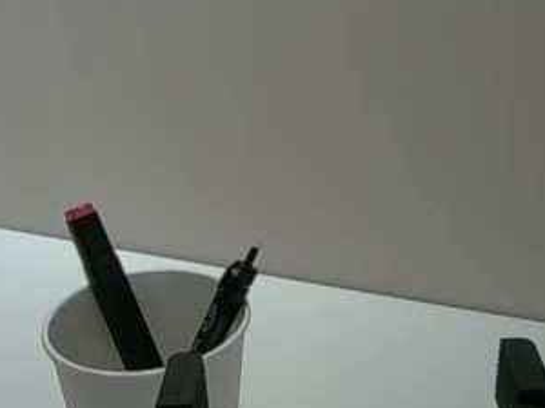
Question: Find out if pixel column 391, row 367 is farther than 300mm from the camera
Answer: Yes

Question: Which of these is closer to the viewer: pixel column 117, row 359 or pixel column 271, row 194? Answer in a sentence.
Answer: Of the two, pixel column 117, row 359 and pixel column 271, row 194, the one nearest the camera is pixel column 117, row 359.

Question: What is the depth value of pixel column 349, row 169? Answer in a sentence.
Answer: The depth of pixel column 349, row 169 is 535mm.

Question: Distance of pixel column 209, row 278 from the lens? Answer in a sentence.
Answer: The camera's distance to pixel column 209, row 278 comes out to 366mm.

